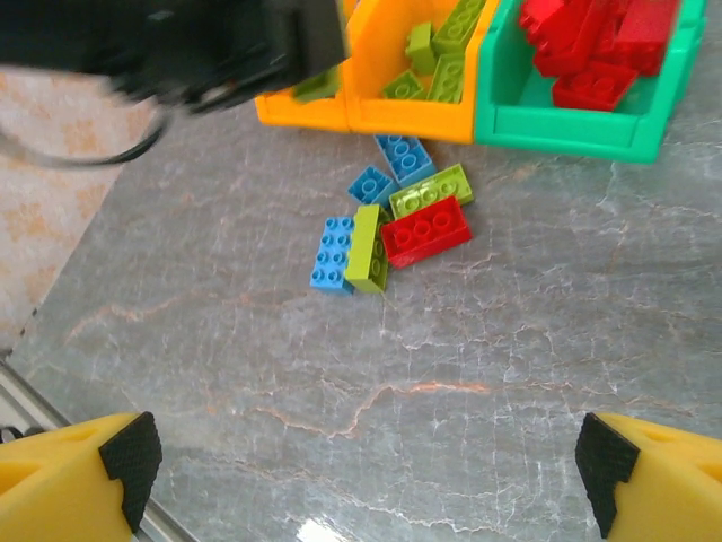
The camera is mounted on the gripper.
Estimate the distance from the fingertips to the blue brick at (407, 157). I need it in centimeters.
Approx. 30.4 centimeters.
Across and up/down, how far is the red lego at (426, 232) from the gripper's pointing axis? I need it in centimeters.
Right: 4.6 centimeters / down: 4.9 centimeters.
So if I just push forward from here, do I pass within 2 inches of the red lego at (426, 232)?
No.
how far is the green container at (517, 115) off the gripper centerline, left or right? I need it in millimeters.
Right: 106 millimeters.
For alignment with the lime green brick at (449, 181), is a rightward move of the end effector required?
Yes.
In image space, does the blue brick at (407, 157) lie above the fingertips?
Yes.
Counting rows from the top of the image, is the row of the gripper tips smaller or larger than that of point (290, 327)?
Larger.
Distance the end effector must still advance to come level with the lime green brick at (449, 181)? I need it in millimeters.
Approx. 278 millimeters.
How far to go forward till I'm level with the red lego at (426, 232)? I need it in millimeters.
Approx. 241 millimeters.
